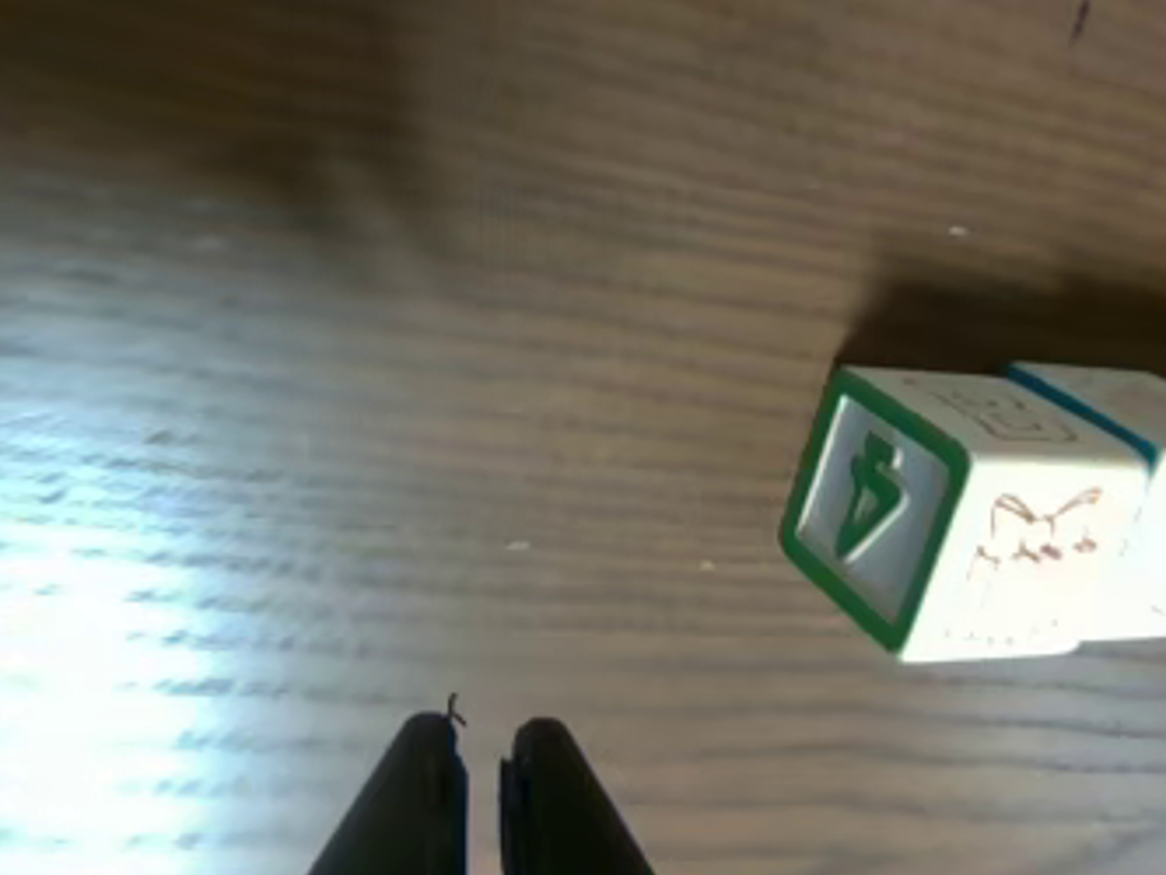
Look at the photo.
The true width of the bee block near <961, 509> is 0.04 metres.
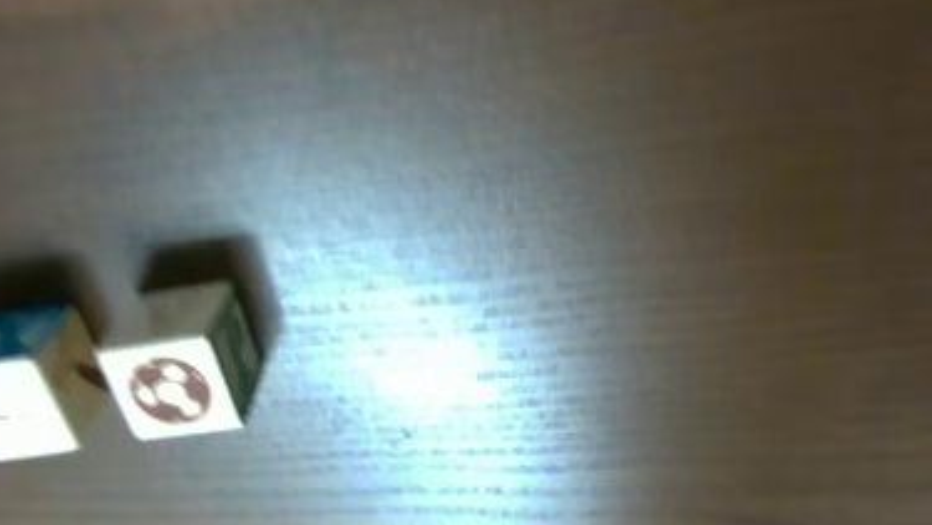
The true width of the football-printed block near <180, 367> is 0.04 metres.
